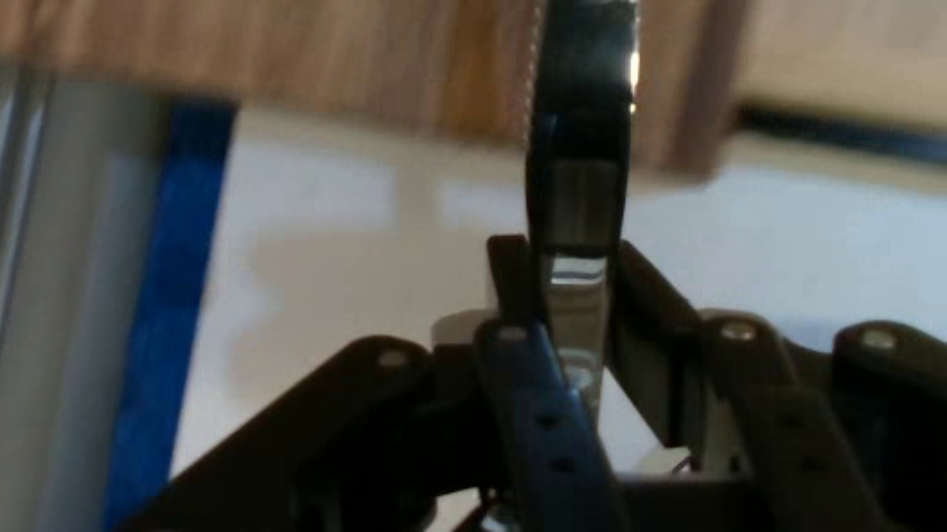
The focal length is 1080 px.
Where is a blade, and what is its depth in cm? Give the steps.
Pixel: (590, 56)
Endpoints: (539, 49), (637, 58)
Apparent size = √((637 − 539)² + (58 − 49)²) = 98 px
Physical size ≈ 1.3 cm
Distance = focal length × physical size / apparent size = 1080 × 1.3 / 98 = 14.3 cm
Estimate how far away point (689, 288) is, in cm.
42.0
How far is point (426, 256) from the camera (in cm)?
44.7
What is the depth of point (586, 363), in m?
0.167
